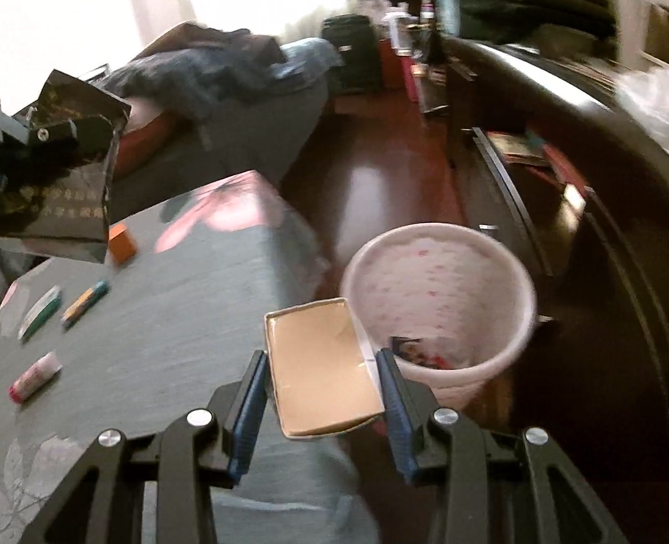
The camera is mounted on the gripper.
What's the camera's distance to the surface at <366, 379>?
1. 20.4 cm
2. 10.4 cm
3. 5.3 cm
2
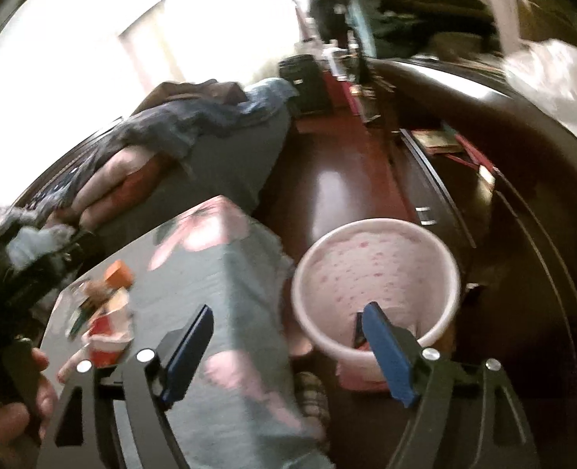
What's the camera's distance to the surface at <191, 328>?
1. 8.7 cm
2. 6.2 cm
1
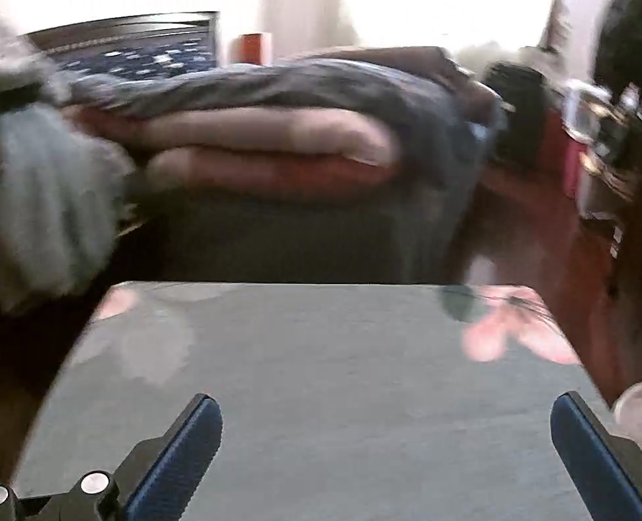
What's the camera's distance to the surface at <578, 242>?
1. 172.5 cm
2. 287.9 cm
1
